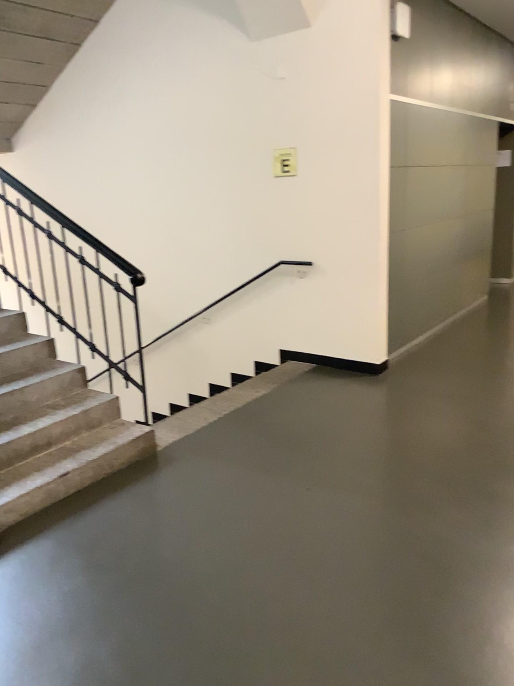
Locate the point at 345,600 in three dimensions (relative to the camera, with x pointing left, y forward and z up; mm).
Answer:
(-328, 2084, -970)

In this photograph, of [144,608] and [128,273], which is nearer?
[144,608]

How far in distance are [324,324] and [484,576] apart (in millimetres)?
2761

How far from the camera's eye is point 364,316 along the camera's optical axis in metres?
4.50

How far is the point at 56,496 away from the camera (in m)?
2.85

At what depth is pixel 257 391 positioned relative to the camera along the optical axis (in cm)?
427

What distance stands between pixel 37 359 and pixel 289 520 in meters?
2.00

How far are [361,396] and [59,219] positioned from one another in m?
2.35

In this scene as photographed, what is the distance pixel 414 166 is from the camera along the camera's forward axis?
196 inches

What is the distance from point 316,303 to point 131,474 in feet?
7.39

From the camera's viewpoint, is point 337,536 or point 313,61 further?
point 313,61

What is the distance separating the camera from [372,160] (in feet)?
13.7

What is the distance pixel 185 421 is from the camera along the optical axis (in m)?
3.78

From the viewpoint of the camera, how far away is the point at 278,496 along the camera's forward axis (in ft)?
9.27

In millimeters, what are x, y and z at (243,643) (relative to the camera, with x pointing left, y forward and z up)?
(41, 1912, -1034)

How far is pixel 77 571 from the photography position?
2316mm

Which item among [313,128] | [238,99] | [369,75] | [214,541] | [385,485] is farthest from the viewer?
[238,99]

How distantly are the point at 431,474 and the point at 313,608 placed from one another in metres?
1.17

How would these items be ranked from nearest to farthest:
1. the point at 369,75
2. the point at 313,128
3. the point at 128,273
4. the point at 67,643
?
the point at 67,643 < the point at 128,273 < the point at 369,75 < the point at 313,128

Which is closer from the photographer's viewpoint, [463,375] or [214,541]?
[214,541]

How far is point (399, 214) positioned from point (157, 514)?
3.34 m

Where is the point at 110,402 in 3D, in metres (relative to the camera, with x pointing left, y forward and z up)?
(0.92, 3.57, -0.42)

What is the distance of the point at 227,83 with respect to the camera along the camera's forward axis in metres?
4.77
